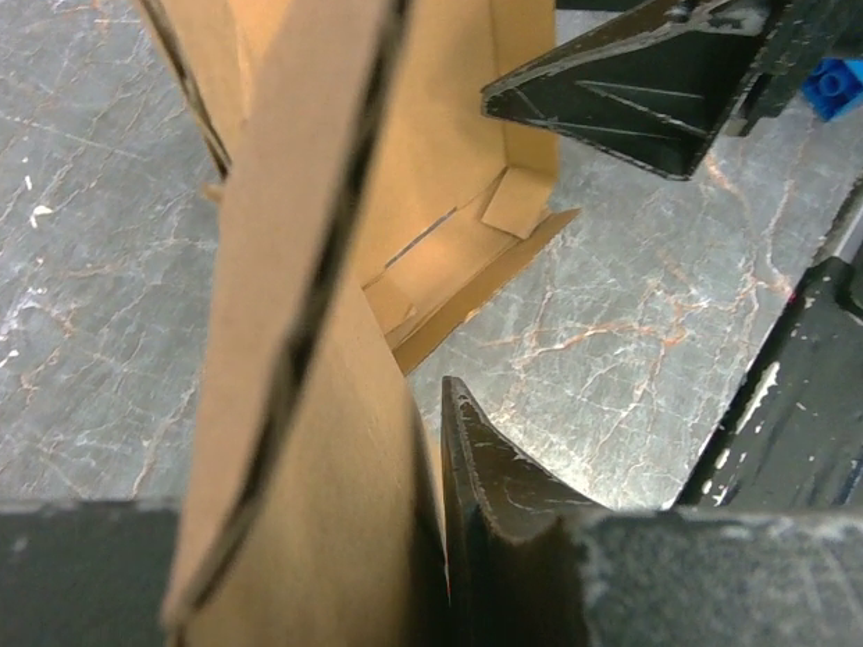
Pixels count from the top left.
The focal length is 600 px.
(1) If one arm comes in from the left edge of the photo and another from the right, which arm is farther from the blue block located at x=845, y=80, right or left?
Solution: left
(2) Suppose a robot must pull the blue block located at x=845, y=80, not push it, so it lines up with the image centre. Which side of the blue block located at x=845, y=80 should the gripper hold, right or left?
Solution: left
